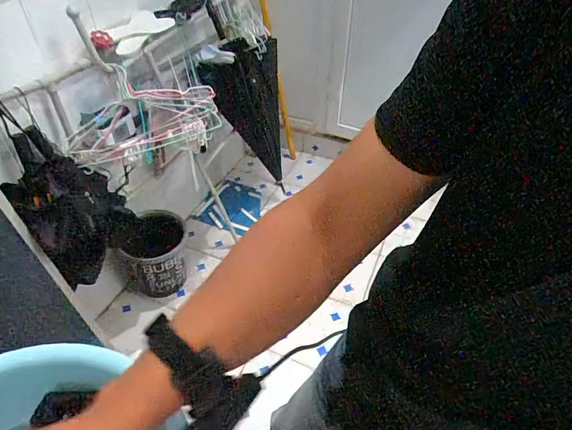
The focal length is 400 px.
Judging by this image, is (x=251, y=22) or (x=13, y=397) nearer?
(x=13, y=397)

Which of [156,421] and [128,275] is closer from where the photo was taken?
[156,421]

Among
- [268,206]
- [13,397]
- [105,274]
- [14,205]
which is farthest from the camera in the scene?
[268,206]

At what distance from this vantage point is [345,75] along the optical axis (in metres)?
1.882

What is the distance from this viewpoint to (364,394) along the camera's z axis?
1.485 feet

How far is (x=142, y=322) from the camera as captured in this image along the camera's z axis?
1482 millimetres

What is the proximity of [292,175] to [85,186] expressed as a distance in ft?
3.741

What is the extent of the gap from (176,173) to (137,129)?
424mm

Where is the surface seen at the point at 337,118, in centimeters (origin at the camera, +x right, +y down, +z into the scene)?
(26.8, -50.3, 207.8)

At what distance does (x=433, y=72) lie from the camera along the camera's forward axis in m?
0.297

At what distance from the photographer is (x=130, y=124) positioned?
1.220m

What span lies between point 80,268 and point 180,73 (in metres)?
0.796

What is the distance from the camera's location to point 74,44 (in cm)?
101.8

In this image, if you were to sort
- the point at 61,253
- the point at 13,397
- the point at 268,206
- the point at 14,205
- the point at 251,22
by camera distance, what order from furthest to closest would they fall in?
the point at 268,206
the point at 251,22
the point at 61,253
the point at 14,205
the point at 13,397

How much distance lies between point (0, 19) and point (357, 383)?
104.1 centimetres

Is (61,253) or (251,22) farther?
(251,22)

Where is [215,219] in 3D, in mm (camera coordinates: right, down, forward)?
(-335, 23, 1862)

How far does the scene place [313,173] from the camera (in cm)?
217.3

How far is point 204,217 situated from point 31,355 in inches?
57.43

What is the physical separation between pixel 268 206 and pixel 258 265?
5.468 ft

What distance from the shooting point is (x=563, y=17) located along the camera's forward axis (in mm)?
276

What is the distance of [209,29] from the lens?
1.477 meters

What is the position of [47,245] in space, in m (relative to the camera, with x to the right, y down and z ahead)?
(-0.644, 0.081, 1.055)
